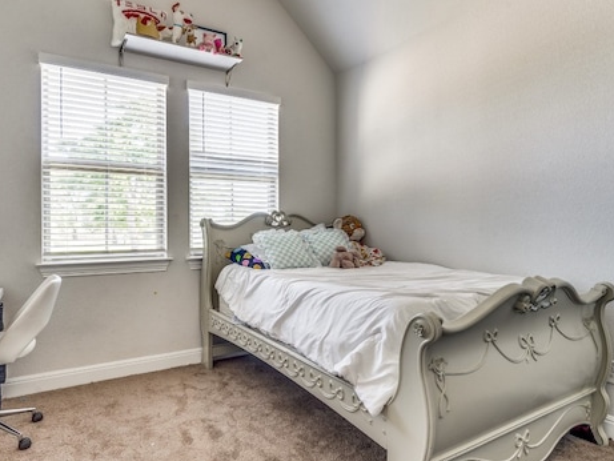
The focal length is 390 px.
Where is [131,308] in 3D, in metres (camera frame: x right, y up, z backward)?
(-1.27, -0.56, -2.73)

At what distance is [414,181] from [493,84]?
2.72 ft

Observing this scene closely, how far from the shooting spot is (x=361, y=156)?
11.7ft

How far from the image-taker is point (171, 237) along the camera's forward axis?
2.89 meters

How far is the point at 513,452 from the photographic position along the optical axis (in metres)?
1.59

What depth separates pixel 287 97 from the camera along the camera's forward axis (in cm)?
350

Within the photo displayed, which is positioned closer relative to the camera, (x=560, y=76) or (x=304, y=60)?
(x=560, y=76)

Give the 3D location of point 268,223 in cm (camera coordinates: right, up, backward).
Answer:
(-33, 6, -328)

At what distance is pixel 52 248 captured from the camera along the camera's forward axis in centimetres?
245

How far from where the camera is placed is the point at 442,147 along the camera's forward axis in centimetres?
289

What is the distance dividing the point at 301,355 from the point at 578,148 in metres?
1.82

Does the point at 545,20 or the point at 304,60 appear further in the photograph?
the point at 304,60

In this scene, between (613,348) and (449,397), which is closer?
(449,397)

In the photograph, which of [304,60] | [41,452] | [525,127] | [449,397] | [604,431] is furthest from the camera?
[304,60]

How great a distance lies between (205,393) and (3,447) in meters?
1.06

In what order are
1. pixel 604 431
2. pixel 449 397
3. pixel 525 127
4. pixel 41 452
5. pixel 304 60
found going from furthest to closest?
pixel 304 60 → pixel 525 127 → pixel 604 431 → pixel 41 452 → pixel 449 397

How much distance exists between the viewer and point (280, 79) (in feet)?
11.3

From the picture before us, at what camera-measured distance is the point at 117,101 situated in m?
2.68

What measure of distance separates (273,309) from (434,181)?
1601mm

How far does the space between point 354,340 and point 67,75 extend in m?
2.50

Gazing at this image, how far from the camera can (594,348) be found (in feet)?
6.58

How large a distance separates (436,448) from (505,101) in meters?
2.08

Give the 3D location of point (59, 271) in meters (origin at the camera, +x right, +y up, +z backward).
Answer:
(-1.63, -0.27, -2.45)
